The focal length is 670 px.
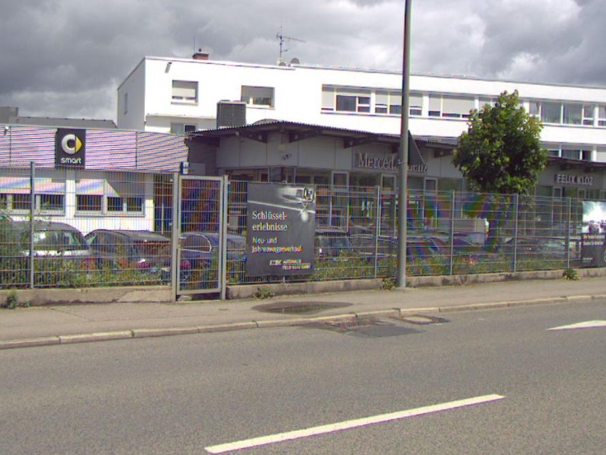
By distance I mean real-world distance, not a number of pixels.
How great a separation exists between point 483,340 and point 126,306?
16.2 ft

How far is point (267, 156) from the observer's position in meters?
29.1

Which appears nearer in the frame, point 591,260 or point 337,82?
point 591,260

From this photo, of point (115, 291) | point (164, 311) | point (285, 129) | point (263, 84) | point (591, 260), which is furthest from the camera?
point (263, 84)

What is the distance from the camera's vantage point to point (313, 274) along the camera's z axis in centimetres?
1400

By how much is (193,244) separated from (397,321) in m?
3.77

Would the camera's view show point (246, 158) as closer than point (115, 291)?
No

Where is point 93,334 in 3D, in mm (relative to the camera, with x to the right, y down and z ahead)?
(-2591, 1279, 8044)

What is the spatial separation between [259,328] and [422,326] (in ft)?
7.96

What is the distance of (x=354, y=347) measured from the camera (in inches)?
313

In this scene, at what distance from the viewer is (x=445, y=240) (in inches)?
651

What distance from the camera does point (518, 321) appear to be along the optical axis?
10.9 metres

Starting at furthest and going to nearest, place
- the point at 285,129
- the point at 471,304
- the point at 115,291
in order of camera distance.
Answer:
1. the point at 285,129
2. the point at 471,304
3. the point at 115,291

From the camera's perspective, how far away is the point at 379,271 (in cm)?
1530

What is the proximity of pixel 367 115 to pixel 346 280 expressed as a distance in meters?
34.4

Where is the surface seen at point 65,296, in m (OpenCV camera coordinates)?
(-3.70, 1.05, 10.09)

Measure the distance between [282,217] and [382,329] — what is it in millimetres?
3921

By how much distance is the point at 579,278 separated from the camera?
60.1ft

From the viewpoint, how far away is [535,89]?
5268 cm

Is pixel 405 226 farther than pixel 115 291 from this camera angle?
Yes

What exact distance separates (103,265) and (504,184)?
13965 mm

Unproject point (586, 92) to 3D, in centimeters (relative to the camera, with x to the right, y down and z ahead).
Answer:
(2026, -953, 5438)

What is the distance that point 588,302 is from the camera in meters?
14.1
